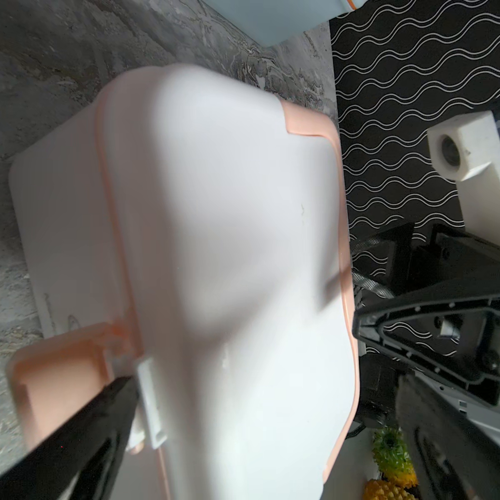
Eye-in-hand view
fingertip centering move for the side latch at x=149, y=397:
1.6 inches left, 0.1 inches down
